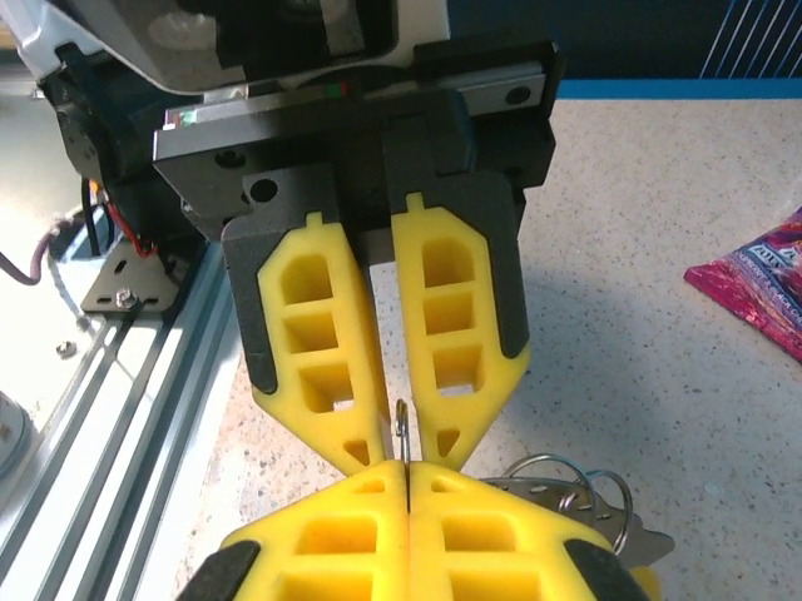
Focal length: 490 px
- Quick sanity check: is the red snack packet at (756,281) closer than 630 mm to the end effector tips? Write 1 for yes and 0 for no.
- 1
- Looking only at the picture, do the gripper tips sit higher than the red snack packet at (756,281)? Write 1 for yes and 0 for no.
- 0
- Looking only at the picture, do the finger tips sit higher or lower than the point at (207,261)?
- lower
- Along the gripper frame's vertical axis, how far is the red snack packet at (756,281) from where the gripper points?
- 61 mm down
